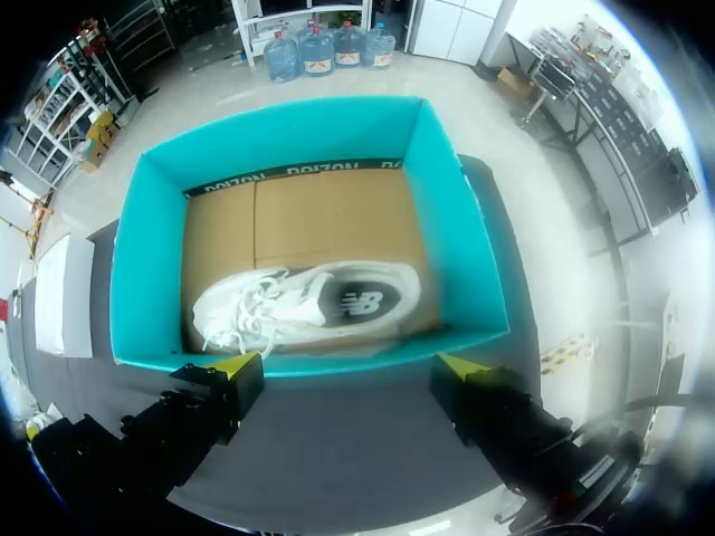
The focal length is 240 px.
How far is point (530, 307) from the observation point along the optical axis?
327mm

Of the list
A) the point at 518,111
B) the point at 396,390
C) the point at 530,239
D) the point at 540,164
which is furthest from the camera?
the point at 518,111

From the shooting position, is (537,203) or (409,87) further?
(409,87)

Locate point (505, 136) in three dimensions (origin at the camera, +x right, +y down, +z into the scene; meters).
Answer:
(1.307, -1.130, 1.427)

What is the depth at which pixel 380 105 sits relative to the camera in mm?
239

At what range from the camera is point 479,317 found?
209 mm

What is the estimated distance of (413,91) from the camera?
150.3 centimetres

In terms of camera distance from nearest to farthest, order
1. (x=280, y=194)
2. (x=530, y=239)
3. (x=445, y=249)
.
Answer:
(x=445, y=249) → (x=280, y=194) → (x=530, y=239)

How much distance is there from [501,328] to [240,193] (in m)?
0.40

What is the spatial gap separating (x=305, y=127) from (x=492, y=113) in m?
2.22

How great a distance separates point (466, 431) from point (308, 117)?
1.064 ft

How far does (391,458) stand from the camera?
271 millimetres

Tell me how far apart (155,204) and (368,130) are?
1.075 feet

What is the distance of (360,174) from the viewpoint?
1.190 ft

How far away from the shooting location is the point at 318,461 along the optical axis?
26.8 centimetres

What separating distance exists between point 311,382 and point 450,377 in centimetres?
25.7

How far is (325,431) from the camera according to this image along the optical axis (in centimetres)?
28.1

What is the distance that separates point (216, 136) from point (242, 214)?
13.7 cm

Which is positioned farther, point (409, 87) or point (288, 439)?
point (409, 87)

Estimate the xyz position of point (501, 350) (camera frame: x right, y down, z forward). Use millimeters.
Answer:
(245, 129, 311)

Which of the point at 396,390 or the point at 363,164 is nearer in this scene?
the point at 396,390

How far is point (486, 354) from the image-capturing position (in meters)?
0.31

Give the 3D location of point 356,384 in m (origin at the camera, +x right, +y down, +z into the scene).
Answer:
(0.009, 0.156, 0.298)
